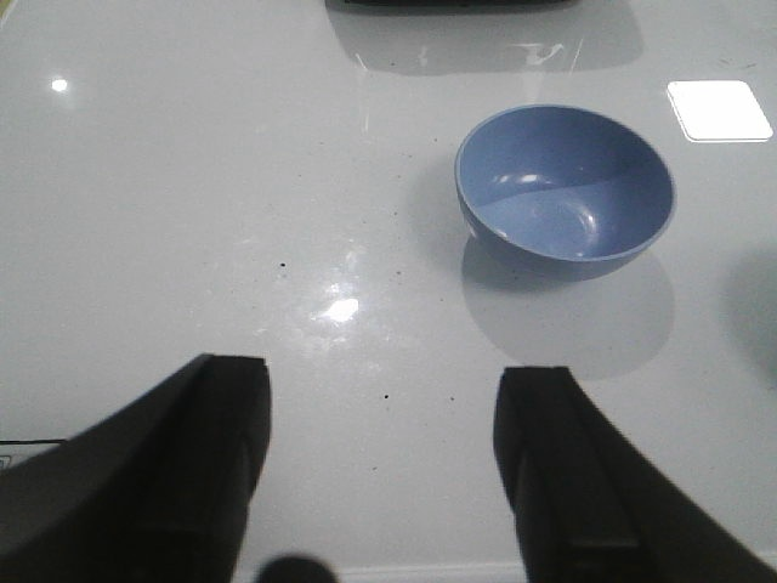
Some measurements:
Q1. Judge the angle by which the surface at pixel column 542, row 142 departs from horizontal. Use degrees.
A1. 65

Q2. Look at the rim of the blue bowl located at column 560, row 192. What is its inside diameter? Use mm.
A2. 131

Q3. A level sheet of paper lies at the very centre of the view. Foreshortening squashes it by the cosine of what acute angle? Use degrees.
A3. 33

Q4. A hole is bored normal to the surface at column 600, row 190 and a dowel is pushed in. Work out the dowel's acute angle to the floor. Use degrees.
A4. 36

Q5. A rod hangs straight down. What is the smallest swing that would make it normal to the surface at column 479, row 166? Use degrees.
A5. 68

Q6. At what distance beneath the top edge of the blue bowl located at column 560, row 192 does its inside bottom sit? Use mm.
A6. 56

